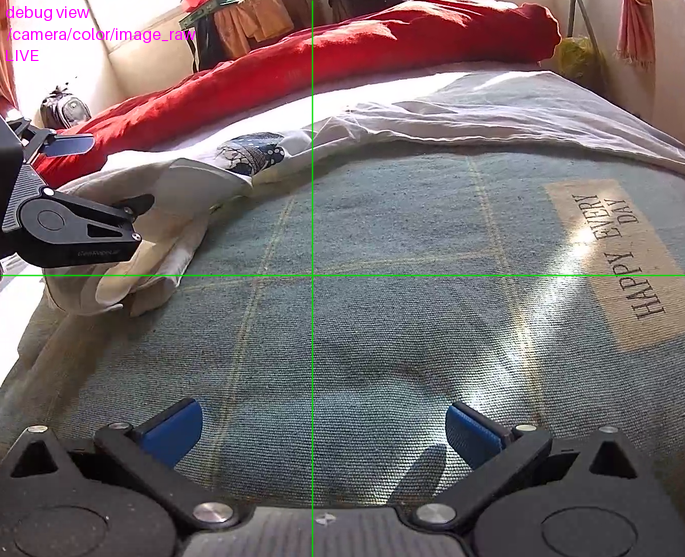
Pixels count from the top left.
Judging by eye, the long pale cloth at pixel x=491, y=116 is 38.4 cm from the camera.
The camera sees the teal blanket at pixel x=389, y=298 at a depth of 21.6 cm.
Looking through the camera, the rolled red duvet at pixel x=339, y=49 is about 68.2 cm away.
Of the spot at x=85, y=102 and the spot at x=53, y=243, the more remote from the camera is the spot at x=85, y=102.
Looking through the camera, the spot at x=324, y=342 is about 20.3 cm away.
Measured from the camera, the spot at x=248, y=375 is 20.0 cm away.
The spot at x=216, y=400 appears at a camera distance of 19.4 cm.
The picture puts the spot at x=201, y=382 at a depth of 20.6 cm.
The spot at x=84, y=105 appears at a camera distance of 168.9 cm.
